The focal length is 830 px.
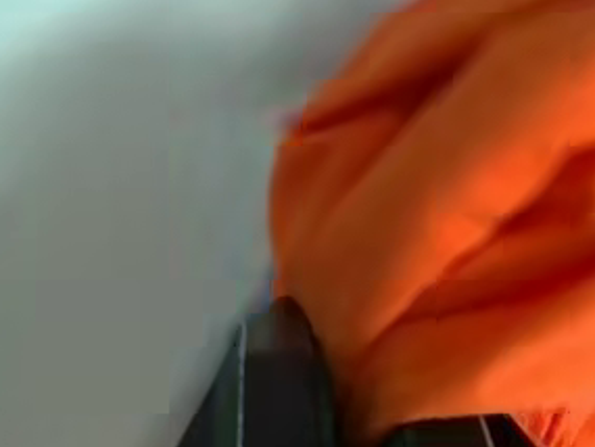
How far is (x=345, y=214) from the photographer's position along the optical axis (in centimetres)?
8.1

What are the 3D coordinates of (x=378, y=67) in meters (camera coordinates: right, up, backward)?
(0.009, 0.017, -0.092)

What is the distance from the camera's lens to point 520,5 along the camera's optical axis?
0.081 metres

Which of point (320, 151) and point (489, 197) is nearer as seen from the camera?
point (489, 197)

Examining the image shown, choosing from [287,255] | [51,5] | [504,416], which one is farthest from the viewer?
[51,5]

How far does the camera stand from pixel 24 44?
140 millimetres

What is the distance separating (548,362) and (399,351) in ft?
0.041

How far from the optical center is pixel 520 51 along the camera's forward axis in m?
0.075

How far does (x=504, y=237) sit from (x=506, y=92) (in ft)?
0.042

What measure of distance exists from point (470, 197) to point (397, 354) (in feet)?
0.049

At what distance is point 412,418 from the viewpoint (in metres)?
0.066

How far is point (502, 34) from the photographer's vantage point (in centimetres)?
7.9

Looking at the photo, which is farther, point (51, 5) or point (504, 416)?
point (51, 5)

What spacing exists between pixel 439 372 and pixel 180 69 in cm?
10.8

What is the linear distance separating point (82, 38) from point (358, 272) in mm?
93

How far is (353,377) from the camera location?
0.072m

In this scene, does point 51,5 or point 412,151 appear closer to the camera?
point 412,151

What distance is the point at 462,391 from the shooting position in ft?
0.218

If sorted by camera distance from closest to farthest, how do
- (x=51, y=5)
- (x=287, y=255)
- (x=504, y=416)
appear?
(x=504, y=416) < (x=287, y=255) < (x=51, y=5)

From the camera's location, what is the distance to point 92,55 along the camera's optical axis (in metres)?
0.149

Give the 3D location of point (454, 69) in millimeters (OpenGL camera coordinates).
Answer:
(16, 16, -86)

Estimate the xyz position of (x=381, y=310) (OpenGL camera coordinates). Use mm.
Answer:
(7, -8, -72)
